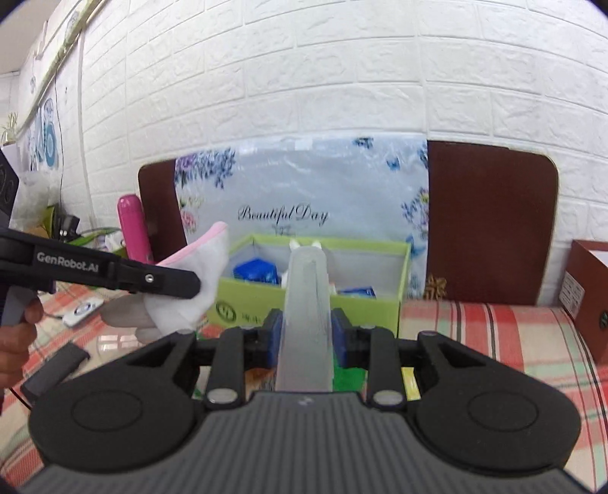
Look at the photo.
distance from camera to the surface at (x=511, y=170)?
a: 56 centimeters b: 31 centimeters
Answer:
b
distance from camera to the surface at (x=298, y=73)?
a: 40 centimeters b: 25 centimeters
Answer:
a
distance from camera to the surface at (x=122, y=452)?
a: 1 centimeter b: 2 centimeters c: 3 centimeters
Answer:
c
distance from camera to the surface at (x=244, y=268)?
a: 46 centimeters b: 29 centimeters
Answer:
a
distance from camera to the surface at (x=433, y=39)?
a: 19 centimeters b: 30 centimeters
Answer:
b
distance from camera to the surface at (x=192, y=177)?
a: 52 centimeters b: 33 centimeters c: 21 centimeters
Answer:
a
